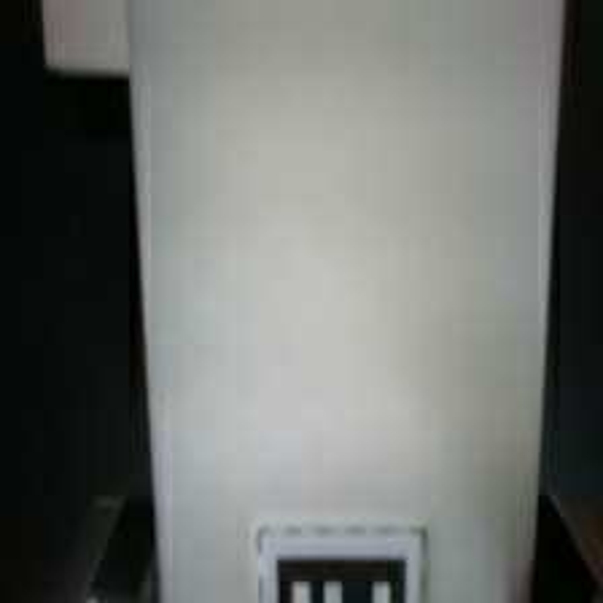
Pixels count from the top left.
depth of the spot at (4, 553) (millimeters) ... 221
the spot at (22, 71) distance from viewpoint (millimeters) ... 199
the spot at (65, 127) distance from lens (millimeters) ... 206
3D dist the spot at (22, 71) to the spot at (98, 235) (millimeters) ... 53
